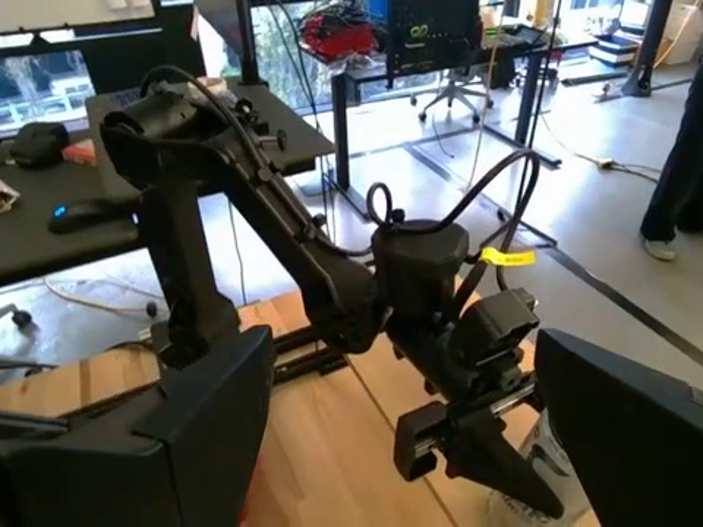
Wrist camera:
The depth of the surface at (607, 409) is 7.9 centimetres.
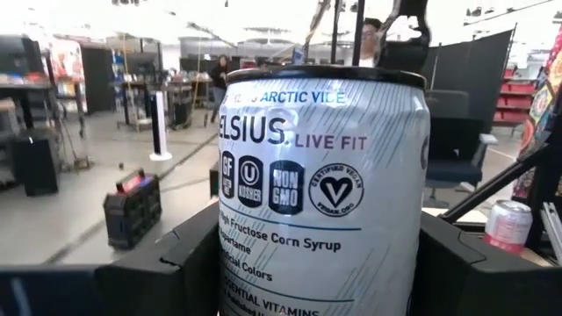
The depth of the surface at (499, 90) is 290.9 centimetres.
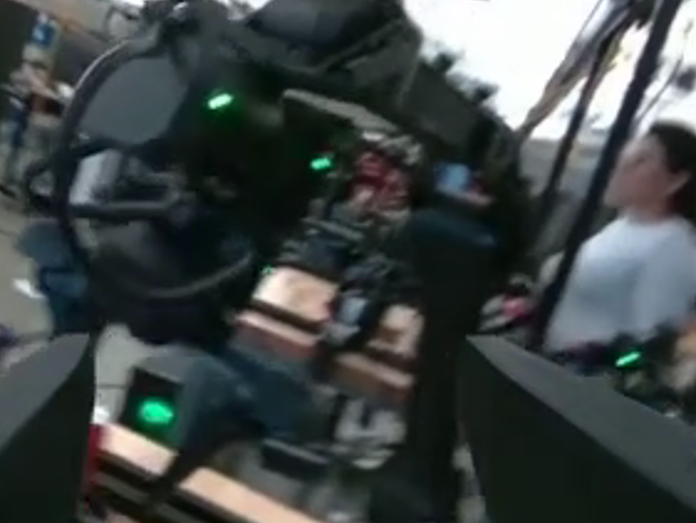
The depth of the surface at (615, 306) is 200.4 centimetres.
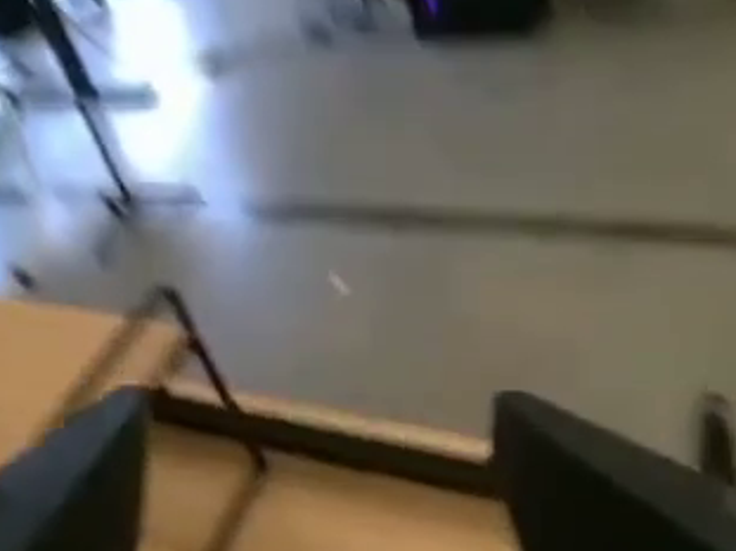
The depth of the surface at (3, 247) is 255.6 centimetres.
